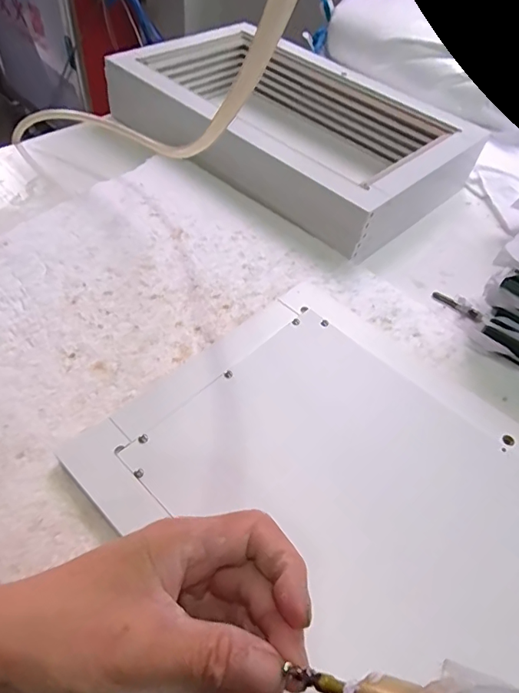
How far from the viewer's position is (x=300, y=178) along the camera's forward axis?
468 mm

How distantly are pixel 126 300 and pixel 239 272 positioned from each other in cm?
11.0

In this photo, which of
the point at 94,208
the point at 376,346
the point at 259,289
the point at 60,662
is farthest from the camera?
the point at 94,208

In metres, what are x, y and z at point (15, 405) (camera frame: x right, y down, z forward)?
(-0.180, 0.043, 0.346)

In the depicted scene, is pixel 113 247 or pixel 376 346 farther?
pixel 113 247

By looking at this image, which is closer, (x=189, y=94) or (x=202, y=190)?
(x=202, y=190)

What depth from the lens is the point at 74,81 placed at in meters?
1.59

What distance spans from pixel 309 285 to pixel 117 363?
19.2 cm

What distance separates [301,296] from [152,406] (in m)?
0.17

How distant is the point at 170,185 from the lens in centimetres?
53.8

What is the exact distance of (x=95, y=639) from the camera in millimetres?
188

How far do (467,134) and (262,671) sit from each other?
58.0cm

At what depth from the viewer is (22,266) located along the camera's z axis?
438 mm

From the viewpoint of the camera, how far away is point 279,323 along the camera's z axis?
398 mm

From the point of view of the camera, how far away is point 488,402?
15.06 inches

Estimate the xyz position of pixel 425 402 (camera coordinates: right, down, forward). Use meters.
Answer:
(0.130, 0.044, 0.367)

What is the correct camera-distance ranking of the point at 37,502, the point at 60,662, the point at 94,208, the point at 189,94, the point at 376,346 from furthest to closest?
1. the point at 189,94
2. the point at 94,208
3. the point at 376,346
4. the point at 37,502
5. the point at 60,662

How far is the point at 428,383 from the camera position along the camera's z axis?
1.258ft

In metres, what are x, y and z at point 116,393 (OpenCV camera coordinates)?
(-0.109, 0.036, 0.357)

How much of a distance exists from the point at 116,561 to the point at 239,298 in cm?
26.6

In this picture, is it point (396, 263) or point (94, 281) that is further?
point (396, 263)

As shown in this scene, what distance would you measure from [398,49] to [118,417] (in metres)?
0.70

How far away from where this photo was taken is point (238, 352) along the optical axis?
0.38 meters
